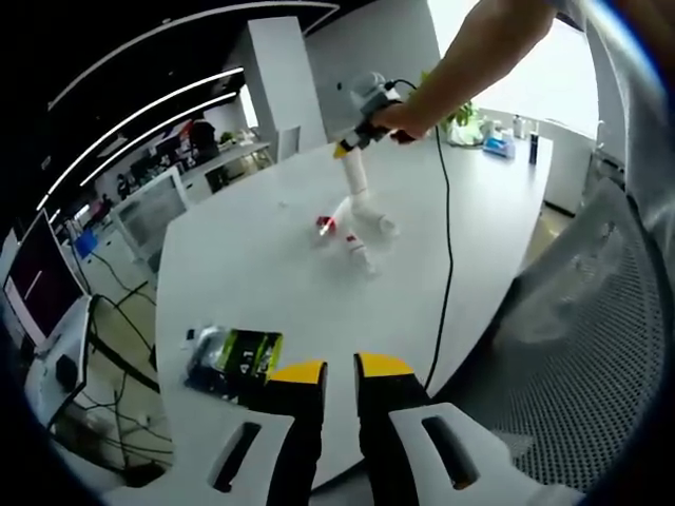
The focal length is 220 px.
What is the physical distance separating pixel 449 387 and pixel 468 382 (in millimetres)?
23

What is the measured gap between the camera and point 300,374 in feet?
0.287

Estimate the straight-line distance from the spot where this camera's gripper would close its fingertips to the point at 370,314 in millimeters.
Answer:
170

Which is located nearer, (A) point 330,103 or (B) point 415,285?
(B) point 415,285

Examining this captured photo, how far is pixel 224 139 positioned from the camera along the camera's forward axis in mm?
4308

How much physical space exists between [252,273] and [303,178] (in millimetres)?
491

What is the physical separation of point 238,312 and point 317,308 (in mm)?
137

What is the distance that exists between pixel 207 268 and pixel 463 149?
1037 mm

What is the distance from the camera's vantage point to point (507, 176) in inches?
21.25

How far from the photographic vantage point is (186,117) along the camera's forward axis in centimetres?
366.8

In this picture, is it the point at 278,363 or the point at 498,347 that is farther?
the point at 278,363

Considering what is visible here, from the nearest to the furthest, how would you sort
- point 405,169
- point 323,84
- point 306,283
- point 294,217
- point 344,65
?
point 306,283, point 294,217, point 405,169, point 344,65, point 323,84

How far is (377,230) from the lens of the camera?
1.416 feet

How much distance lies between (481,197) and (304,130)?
2.833m

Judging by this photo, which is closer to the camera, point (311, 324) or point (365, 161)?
point (311, 324)

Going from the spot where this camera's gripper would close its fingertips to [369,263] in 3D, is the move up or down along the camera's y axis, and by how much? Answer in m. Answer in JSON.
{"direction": "up", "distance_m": 0.035}

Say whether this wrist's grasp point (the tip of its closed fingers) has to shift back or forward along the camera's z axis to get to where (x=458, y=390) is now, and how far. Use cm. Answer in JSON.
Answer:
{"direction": "forward", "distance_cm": 5.6}

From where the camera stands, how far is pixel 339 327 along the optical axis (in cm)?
28.1

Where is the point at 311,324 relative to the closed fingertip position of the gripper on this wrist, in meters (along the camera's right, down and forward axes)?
(-0.038, 0.046, 0.168)

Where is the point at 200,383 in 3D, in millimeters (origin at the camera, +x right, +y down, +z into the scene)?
(-201, 186, 232)

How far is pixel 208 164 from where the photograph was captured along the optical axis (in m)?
2.366

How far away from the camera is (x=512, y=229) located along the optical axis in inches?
13.85

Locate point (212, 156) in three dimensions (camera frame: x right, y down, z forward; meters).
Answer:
(-2.177, -1.623, 3.069)

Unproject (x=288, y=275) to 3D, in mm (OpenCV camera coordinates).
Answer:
(-92, 39, 380)

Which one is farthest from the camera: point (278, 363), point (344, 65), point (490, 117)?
point (344, 65)

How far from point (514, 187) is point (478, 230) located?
29.6cm

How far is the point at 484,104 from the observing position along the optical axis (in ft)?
5.197
